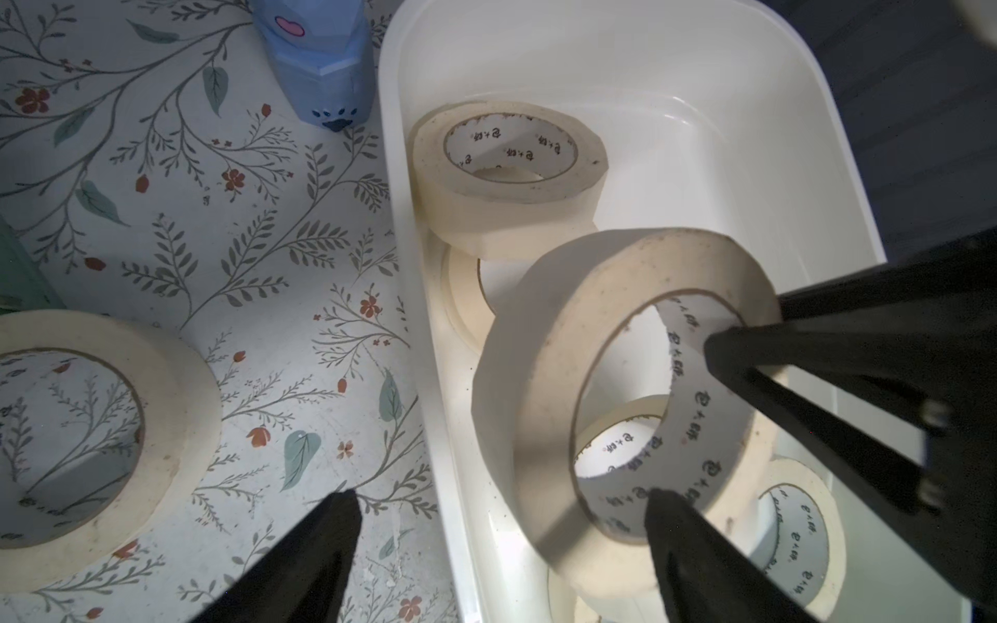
Distance from the fingertips to the art tape roll at [167, 375]: 0.184 meters.
